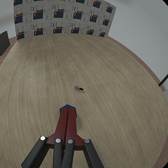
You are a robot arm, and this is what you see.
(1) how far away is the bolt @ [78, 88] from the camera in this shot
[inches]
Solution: 7.5 in
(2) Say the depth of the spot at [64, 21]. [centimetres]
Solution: 44.8 cm
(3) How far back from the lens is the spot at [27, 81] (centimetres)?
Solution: 16.8 cm
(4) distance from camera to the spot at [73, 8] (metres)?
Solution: 0.376 m
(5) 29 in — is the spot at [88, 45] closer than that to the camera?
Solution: yes
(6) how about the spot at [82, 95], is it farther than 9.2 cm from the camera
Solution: yes
